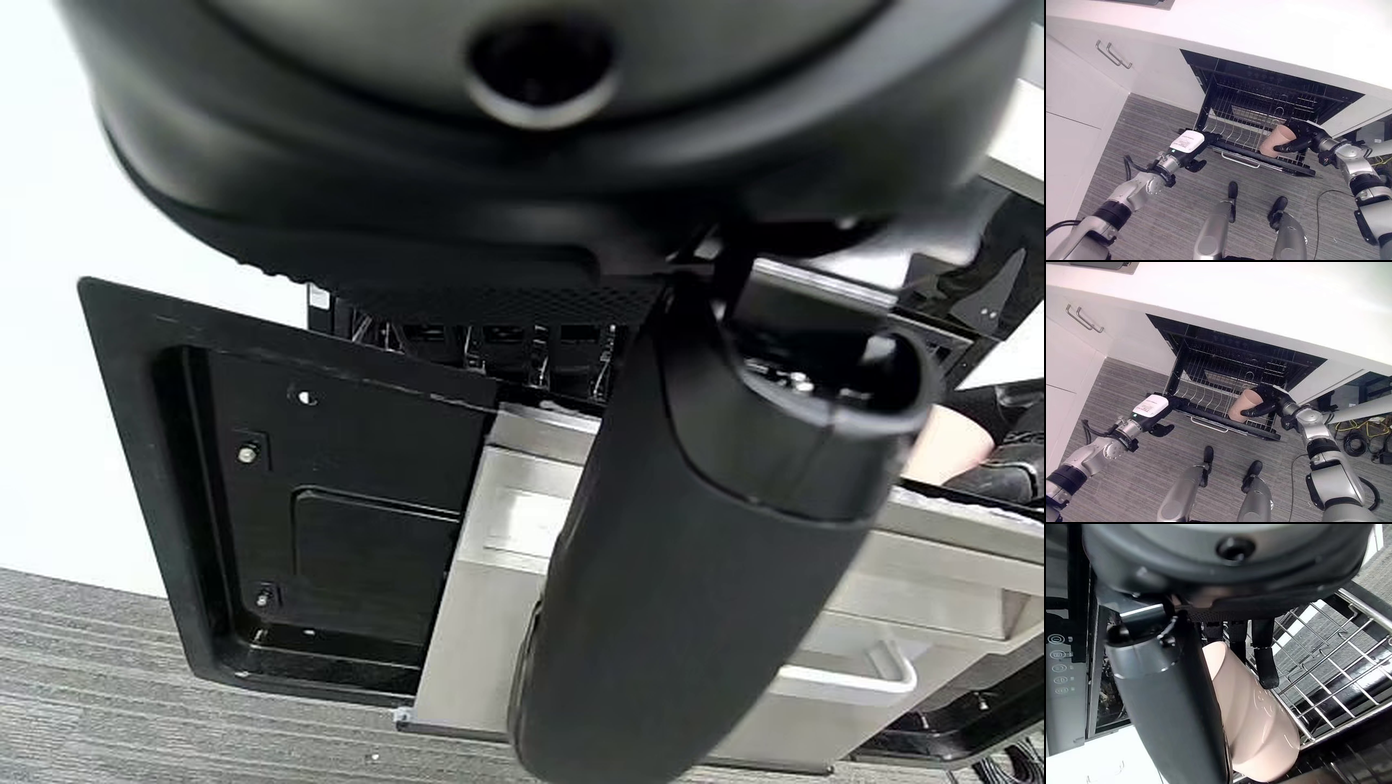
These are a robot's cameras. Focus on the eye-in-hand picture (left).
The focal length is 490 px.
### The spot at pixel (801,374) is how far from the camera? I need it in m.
About 0.063 metres.

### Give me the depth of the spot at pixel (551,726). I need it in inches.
About 3.9 inches.

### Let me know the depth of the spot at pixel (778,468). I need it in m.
About 0.063 metres.

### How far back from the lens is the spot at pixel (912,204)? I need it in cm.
About 5.1 centimetres.

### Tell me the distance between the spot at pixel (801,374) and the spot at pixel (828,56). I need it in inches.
About 1.3 inches.

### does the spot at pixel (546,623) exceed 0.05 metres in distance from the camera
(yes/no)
Yes.

